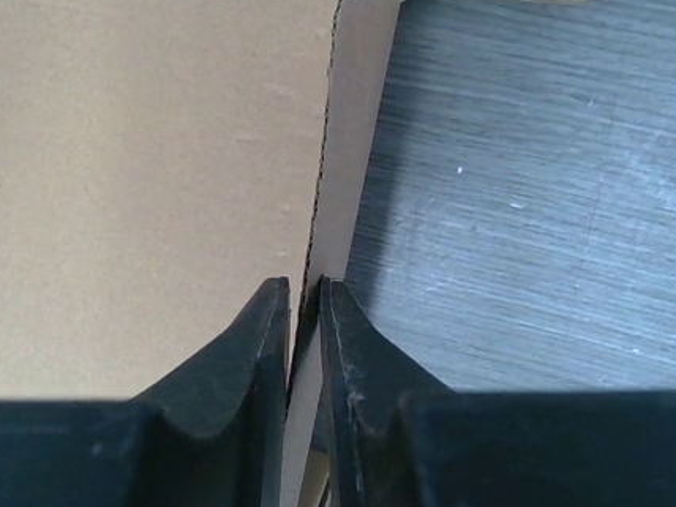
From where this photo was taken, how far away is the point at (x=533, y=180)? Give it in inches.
From the lens, the point at (x=533, y=180) is about 7.8 inches away.
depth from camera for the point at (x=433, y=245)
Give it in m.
From the lens, the point at (x=433, y=245) is about 0.215 meters away.
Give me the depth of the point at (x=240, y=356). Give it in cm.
In camera coordinates, the point at (x=240, y=356) has a depth of 9.6 centimeters.
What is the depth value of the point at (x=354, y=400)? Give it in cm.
The distance from the camera to the point at (x=354, y=400) is 7.9 centimeters.
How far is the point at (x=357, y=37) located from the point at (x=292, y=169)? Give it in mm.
The 3D distance between the point at (x=357, y=37) and the point at (x=292, y=169) comes to 46 millimeters.
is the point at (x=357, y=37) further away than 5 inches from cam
yep
